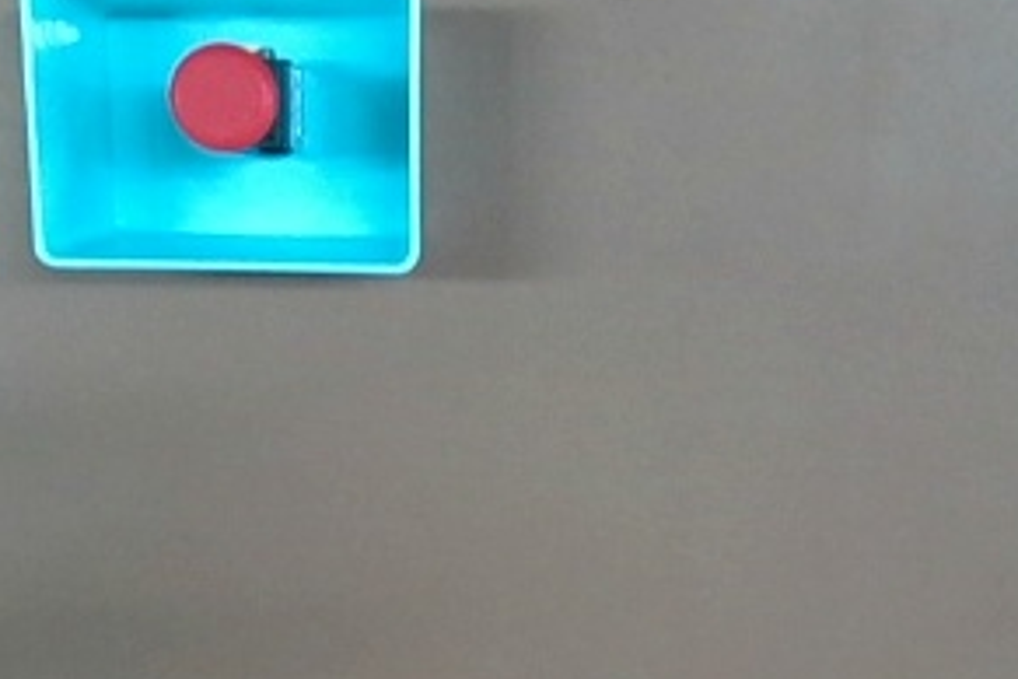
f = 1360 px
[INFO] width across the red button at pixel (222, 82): 40 mm.
